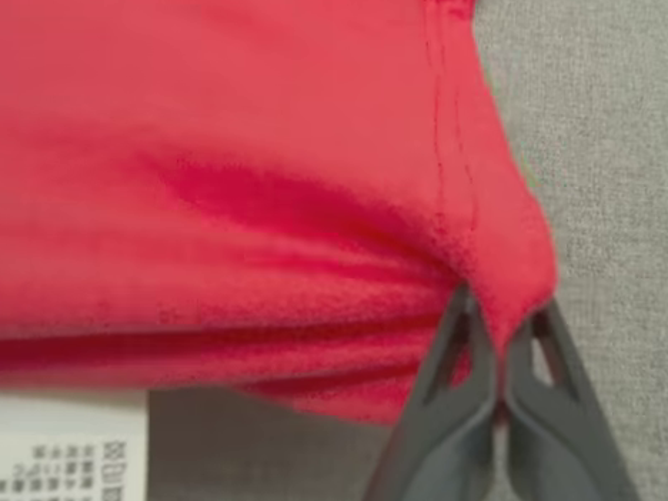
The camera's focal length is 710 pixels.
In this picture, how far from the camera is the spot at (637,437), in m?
0.148 m
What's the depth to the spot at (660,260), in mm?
175 mm
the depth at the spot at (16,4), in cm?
23.2 cm
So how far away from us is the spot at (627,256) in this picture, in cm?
17.7 cm
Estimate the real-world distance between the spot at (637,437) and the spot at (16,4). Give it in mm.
216 mm
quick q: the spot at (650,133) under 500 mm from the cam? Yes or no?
yes
